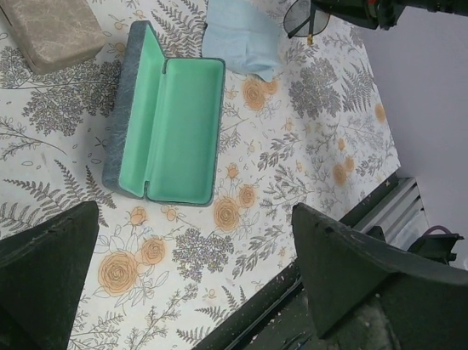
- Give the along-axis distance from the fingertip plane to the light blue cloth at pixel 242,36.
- About 35.3 centimetres.
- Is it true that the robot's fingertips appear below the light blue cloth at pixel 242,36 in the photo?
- Yes.
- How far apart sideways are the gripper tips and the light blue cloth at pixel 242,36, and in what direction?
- 6.2 centimetres to the right.
